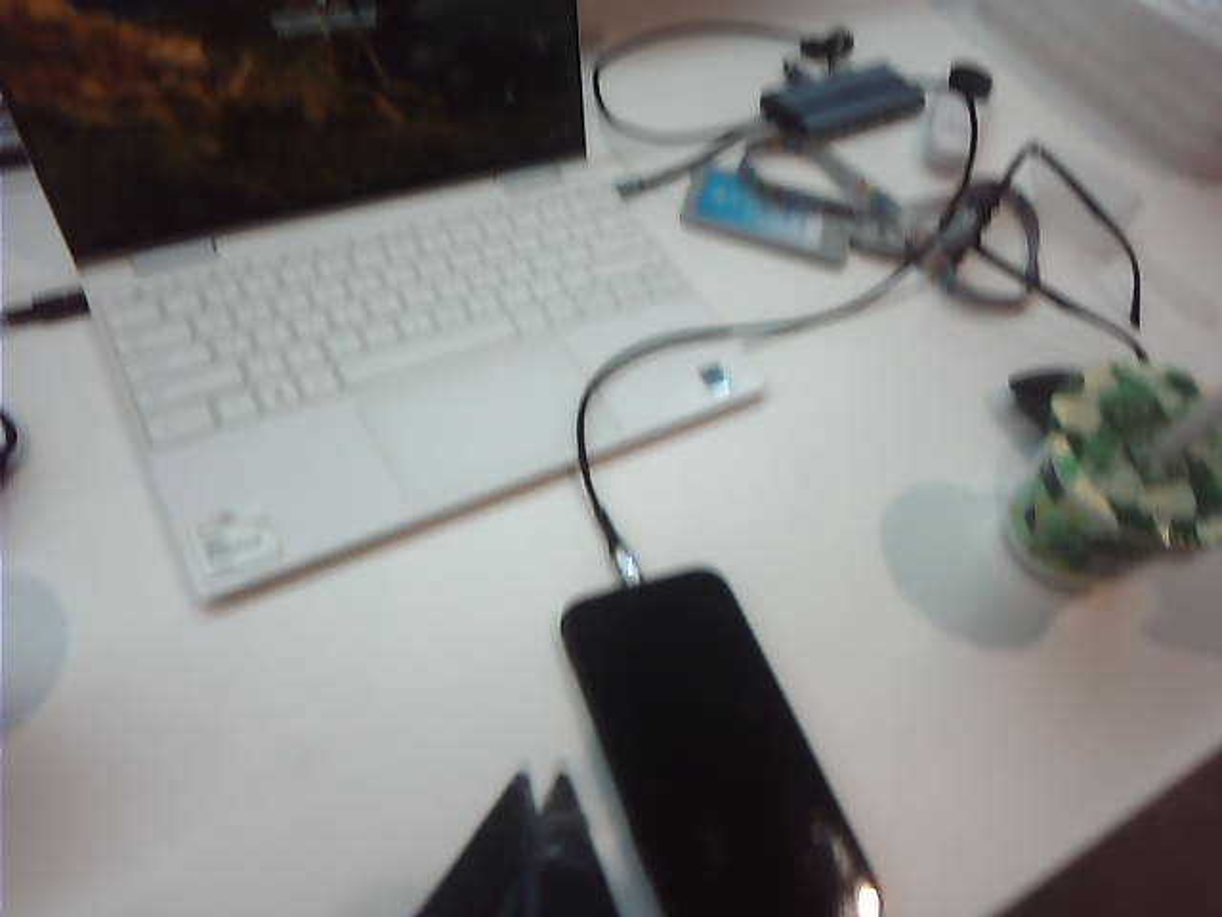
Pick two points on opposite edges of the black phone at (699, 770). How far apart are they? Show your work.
Real size ~ 8.0 cm
Edge pixels: (625, 803), (798, 727)
Size in the image = sqrt((798 - 625)**2 + (803 - 727)**2) = 189 px
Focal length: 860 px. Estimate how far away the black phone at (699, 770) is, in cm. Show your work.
Depth = focal length * real size / size in the image = 860 * 8.0 / 189 = 36.4 cm
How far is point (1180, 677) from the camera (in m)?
0.418
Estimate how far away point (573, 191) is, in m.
0.537
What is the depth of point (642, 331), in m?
0.480
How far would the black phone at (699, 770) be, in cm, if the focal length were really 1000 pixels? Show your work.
Depth = focal length * real size / size in the image = 1000 * 8.0 / 189 = 42.3 cm
